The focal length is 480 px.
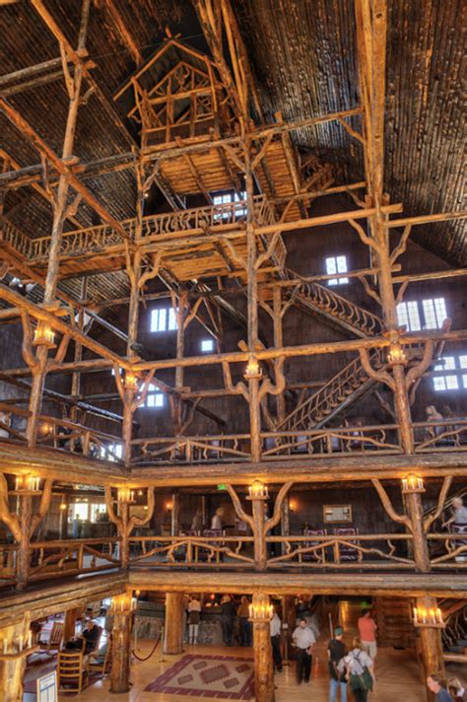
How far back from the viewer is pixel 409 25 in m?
12.5

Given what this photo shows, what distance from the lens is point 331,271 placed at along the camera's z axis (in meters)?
22.9

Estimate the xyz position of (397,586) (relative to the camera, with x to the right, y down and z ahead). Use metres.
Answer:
(3.59, 5.14, 10.61)

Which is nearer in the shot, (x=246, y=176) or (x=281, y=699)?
(x=281, y=699)

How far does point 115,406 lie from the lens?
83.0 ft

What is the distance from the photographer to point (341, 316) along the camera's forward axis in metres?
20.4

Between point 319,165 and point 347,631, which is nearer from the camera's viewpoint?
point 347,631

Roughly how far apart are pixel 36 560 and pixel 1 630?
25.6ft

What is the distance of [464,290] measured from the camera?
20953 mm

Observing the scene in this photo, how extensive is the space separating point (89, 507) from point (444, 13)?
23750mm

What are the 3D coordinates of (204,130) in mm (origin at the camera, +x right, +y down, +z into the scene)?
(-1025, -7763, 17094)

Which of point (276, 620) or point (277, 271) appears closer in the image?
point (276, 620)

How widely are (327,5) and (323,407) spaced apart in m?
13.4

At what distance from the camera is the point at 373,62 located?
7402 millimetres

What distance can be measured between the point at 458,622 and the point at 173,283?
15.4 meters

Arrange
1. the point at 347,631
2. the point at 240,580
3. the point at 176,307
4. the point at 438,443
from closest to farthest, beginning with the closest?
the point at 240,580
the point at 438,443
the point at 347,631
the point at 176,307

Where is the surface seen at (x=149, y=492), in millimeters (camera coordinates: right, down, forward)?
(-2301, 3861, 13242)

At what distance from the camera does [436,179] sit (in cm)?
1723

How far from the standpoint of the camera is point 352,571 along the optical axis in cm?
1182

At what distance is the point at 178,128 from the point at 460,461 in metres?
14.0

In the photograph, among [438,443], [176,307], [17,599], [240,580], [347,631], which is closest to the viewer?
[17,599]

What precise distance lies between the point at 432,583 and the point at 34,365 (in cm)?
973

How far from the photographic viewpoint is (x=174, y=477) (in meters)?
12.7
